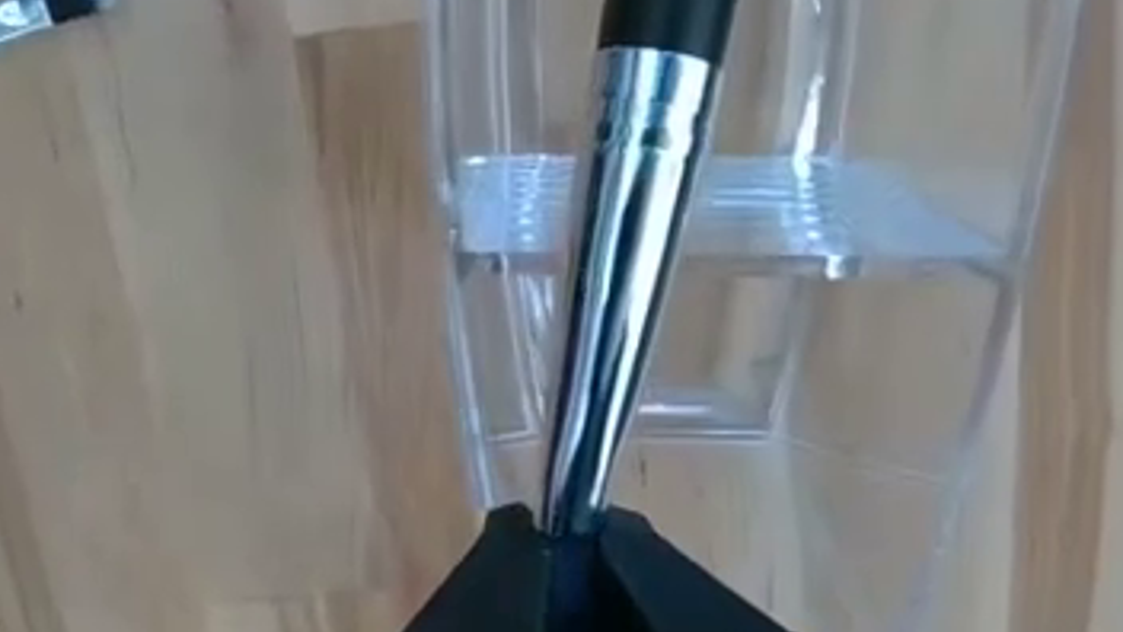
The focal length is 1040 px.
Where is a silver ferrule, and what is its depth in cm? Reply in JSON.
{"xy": [655, 84], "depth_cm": 9.4}
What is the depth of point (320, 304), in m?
0.209
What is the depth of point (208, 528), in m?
0.228
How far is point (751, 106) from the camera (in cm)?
19.0
